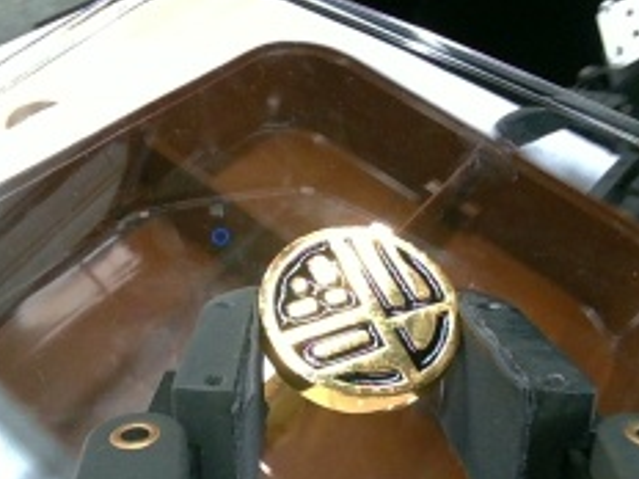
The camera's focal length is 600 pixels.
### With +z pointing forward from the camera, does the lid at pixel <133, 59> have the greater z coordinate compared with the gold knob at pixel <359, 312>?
Yes.

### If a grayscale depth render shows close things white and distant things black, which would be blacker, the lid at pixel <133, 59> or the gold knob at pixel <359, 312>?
The lid.

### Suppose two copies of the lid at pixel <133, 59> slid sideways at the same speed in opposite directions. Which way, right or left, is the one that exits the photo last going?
Right.

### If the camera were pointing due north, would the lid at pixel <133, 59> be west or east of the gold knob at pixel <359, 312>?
West.

